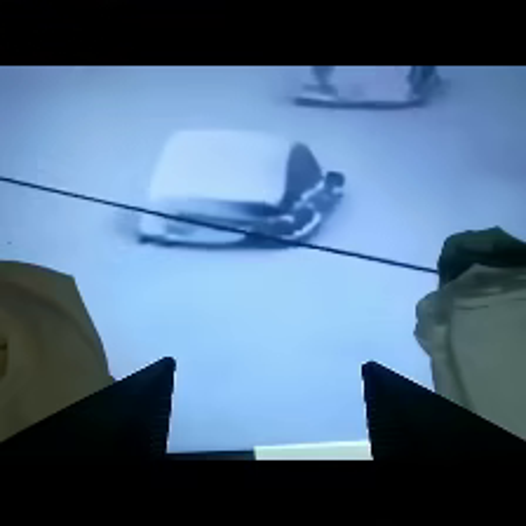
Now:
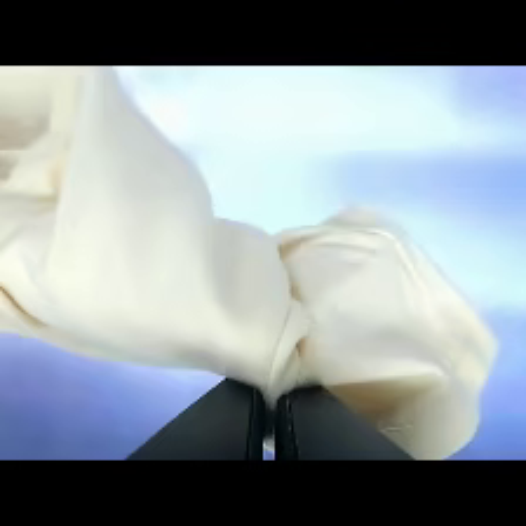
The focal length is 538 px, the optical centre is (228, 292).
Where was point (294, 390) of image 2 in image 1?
on the gripper
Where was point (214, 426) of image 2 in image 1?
on the gripper
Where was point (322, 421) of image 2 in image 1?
on the gripper
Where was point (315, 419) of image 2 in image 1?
on the gripper
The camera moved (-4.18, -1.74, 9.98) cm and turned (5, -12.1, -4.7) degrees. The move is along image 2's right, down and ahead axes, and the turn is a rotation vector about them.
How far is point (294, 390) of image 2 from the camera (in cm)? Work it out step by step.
Match in image 1: it moves with the camera, so can't triangulate
Estimated depth ≈ 13.9 cm
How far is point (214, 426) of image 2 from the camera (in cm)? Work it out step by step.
Match in image 1: it moves with the camera, so can't triangulate
Estimated depth ≈ 11.4 cm
